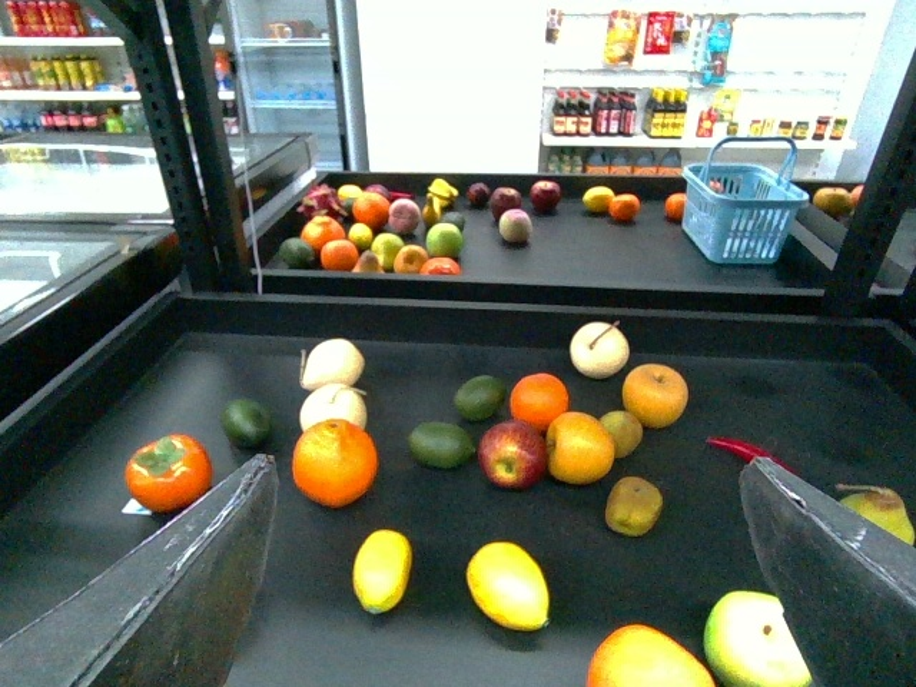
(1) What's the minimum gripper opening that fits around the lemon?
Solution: 0.072 m
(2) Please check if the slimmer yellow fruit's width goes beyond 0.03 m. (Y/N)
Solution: Y
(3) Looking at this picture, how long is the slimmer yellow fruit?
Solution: 0.081 m
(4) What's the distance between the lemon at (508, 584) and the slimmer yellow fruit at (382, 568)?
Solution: 0.122 m
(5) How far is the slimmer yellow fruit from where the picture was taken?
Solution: 0.550 m
